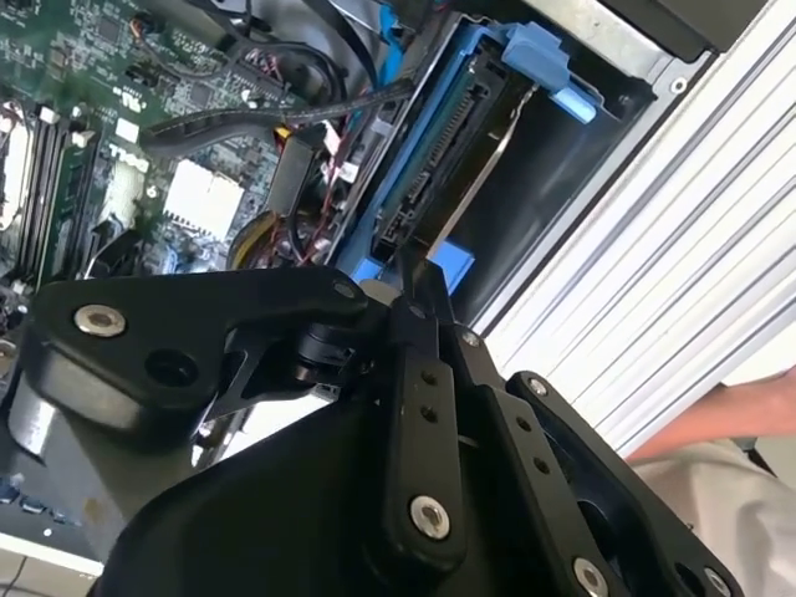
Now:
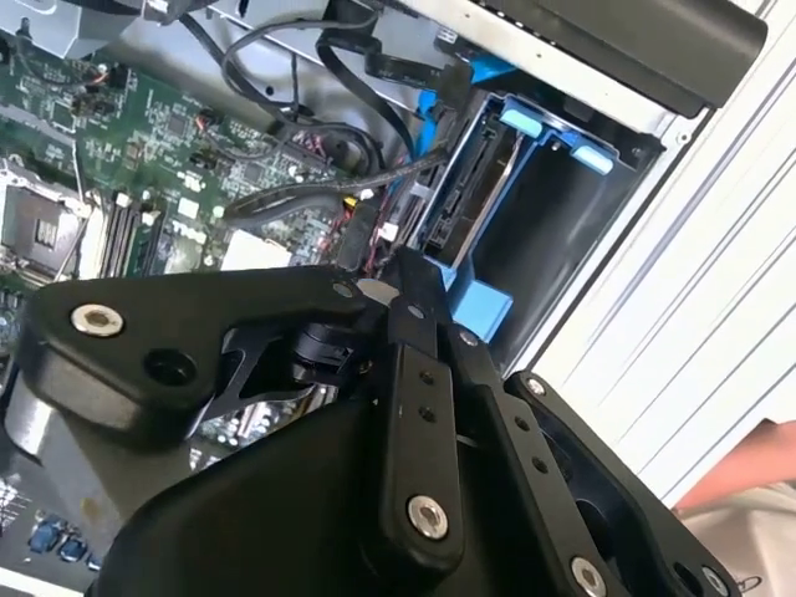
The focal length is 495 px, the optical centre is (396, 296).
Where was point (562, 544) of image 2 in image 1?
on the gripper
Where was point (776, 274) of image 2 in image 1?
[752, 241]
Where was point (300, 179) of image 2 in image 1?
[253, 106]
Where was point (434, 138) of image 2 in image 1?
[400, 67]
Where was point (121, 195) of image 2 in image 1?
[45, 110]
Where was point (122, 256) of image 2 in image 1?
[52, 181]
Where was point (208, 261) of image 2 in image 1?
[151, 192]
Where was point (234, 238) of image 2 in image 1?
[179, 168]
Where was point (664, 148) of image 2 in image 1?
[655, 97]
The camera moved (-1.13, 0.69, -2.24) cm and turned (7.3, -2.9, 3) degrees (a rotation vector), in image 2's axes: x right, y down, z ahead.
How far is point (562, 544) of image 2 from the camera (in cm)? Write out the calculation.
In image 1: it moves with the camera, so can't triangulate
Depth by eye ~ 7.0 cm
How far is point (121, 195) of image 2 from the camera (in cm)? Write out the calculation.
In image 1: (45, 110)
Lens distortion: small
Without the rotation = (45, 110) rotated by (-7.3, 2.9, -3) degrees = (86, 200)
Disparity in x = 86 - 121 = -35 px
Pixels from centre = 86 - 396 = -310 px
Depth = (focal length * move right - pixels from centre * move ahead) / disparity = (495 * (-1.13) - (-310) * (-2.24)) / (-35) = (-559.35 - 694.4) / (-35) = -1253.75 / (-35) = 35.8 cm
